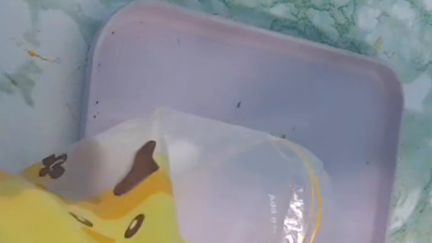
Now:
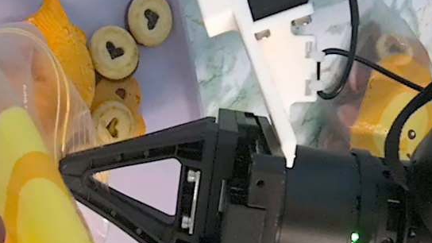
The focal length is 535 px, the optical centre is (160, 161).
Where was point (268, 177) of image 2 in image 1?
moved
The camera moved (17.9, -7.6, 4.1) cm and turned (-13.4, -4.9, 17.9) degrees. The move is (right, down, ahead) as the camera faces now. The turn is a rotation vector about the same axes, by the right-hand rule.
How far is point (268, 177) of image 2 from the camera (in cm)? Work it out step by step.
Match in image 1: it moved, so can't triangulate
Estimated depth ≈ 20.4 cm
